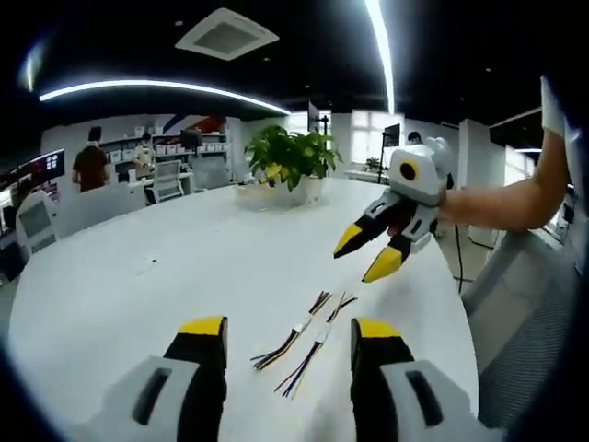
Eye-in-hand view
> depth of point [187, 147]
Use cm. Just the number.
351.8
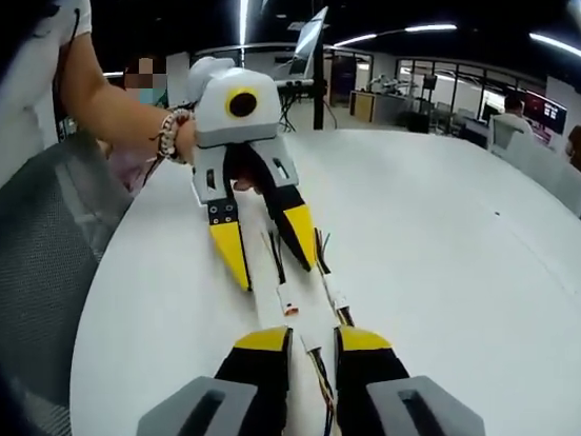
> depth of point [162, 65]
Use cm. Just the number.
477.2
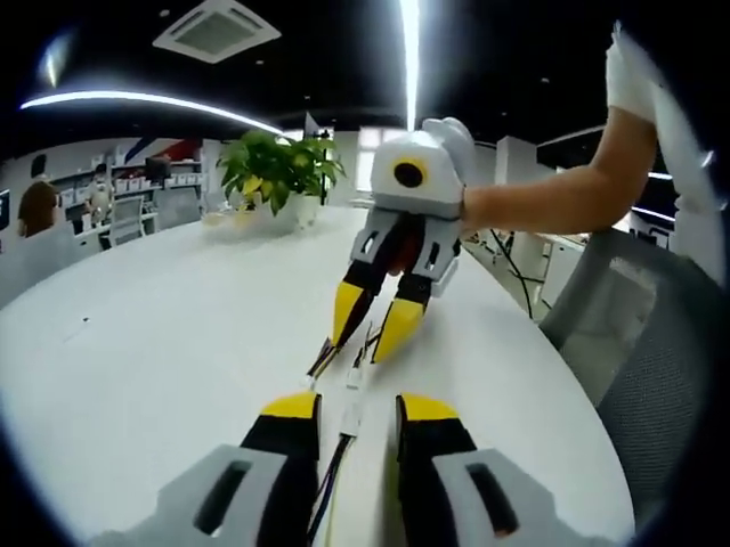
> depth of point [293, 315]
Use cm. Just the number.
25.7
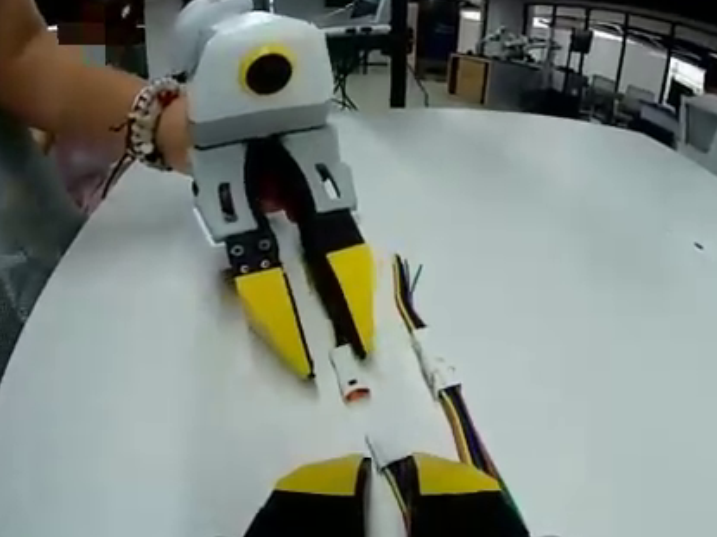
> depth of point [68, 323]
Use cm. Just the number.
18.2
